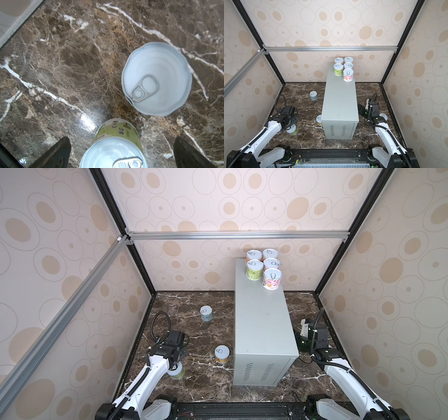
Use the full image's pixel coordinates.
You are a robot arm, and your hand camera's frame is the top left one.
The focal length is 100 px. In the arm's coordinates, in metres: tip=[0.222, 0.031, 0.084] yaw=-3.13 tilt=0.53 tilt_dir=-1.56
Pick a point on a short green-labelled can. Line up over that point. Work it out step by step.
Short green-labelled can: at (113, 151)
Spot straight below the gripper: (120, 134)
Gap right in the image ≈ -0.007 m
Gap up in the image ≈ -0.016 m
Image right, in the arm's axes = (cos(yaw), sin(yaw)) = (cos(-3.13), sin(-3.13)) = (-1.000, -0.012)
Image up, in the arm's axes = (-sin(yaw), cos(yaw)) = (0.012, -1.000)
Move = gap right × image right + gap up × image up = -0.007 × (-1.000, -0.012) + (-0.016) × (0.012, -1.000) = (0.007, 0.016) m
Goal = tip + move = (0.222, 0.031) + (0.007, 0.016) = (0.229, 0.047) m
Length of the move = √(0.007² + 0.016²) = 0.017 m
Lined up already (within 0.02 m)? 0.017 < 0.02, so yes
